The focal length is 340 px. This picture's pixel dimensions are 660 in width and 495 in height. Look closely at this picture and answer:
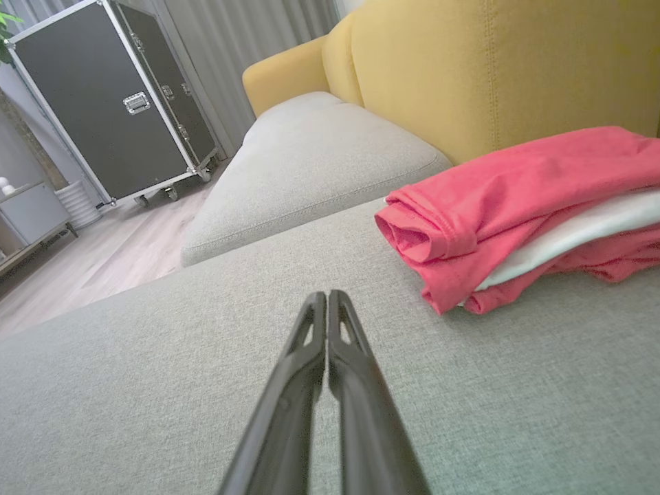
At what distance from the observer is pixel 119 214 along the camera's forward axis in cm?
292.3

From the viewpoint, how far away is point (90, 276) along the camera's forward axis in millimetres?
1751

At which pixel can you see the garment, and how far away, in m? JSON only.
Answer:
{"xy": [564, 205], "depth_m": 0.191}

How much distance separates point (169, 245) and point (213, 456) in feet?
5.812

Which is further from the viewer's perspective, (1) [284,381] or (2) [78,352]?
(2) [78,352]

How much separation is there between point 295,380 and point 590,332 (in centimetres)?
18.3

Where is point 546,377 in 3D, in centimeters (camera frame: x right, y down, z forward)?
(10.8, 6.5, 16.3)

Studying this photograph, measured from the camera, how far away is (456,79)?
1.906ft

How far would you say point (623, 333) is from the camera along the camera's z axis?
6.75 inches

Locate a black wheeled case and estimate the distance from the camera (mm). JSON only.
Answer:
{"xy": [104, 110], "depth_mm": 2297}

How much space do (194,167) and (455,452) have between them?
2.725 metres

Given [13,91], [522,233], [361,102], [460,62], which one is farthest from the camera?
[13,91]

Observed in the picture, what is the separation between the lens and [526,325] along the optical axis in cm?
19.2

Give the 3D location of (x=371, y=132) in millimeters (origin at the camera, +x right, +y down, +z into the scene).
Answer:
(99, -275, 837)

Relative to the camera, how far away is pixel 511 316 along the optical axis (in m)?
0.200

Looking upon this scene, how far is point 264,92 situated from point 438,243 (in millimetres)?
2747

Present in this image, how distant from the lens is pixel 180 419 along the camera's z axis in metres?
0.203

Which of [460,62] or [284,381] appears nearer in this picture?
[284,381]

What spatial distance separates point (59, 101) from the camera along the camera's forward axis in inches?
88.03
